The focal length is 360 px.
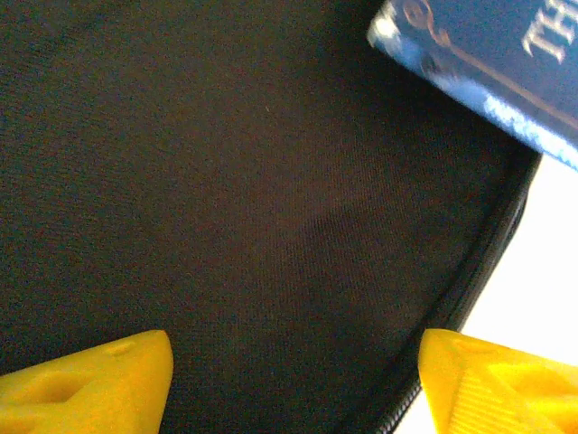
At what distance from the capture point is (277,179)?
0.409ft

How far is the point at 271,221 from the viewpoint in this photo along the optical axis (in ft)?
0.396

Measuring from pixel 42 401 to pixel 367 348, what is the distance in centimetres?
9.1

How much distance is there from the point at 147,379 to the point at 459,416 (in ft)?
0.226

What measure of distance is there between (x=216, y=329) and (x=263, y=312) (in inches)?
0.61

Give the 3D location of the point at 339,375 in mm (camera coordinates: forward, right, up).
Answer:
(116, 16, -52)

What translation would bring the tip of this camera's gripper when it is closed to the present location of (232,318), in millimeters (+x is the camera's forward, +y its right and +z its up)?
(17, -19, 3)

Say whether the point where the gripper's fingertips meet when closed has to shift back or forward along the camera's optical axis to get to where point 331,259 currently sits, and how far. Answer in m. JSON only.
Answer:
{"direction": "forward", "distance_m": 0.030}

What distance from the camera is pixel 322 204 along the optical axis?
127 mm

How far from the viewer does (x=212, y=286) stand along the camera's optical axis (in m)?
0.110

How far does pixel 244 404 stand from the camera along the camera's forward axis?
0.107 m

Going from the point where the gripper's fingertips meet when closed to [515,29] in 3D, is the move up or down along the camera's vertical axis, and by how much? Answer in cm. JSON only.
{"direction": "up", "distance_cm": 9.5}

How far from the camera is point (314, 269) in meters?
0.122

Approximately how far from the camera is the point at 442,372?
82mm

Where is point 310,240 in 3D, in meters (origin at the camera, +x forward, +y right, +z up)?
(0.123, 0.007, -0.008)

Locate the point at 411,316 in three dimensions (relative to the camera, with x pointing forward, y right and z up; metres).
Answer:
(0.125, 0.043, -0.036)

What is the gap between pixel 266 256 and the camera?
0.118 m

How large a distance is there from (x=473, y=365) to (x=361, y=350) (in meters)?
0.053

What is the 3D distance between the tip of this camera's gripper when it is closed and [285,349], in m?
0.021

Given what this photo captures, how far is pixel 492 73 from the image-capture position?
114mm

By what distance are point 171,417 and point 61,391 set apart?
0.127 feet

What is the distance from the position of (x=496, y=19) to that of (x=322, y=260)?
0.096 m
